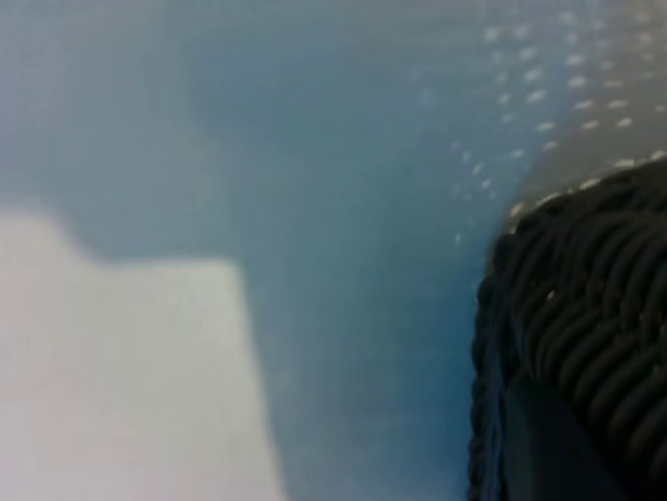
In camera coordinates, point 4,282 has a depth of 11.8cm.
